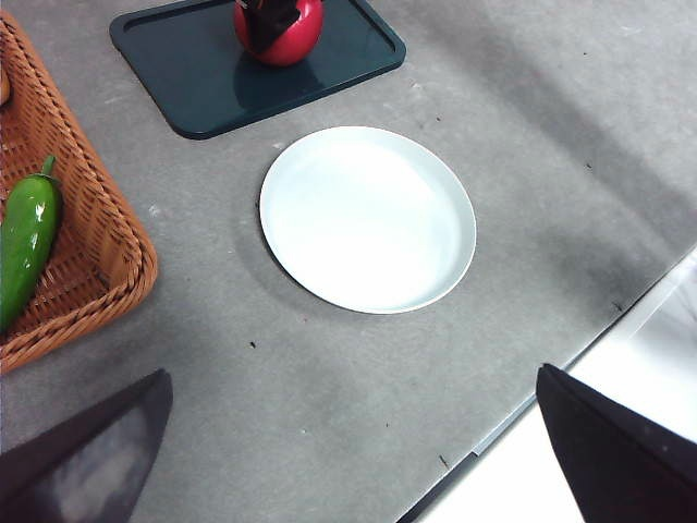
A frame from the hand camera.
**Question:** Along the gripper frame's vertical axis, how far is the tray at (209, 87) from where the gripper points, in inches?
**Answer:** Up 2.4 inches

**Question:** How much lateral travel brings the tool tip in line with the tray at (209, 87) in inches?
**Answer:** Left 5.4 inches

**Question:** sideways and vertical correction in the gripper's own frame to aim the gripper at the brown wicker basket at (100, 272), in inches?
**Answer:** Left 7.1 inches, down 2.3 inches

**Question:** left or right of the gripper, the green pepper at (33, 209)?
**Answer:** Left

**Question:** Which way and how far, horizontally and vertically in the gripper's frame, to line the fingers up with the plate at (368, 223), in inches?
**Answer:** Right 0.4 inches, down 1.9 inches

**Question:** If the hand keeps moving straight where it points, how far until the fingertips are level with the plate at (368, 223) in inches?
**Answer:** 12.1 inches

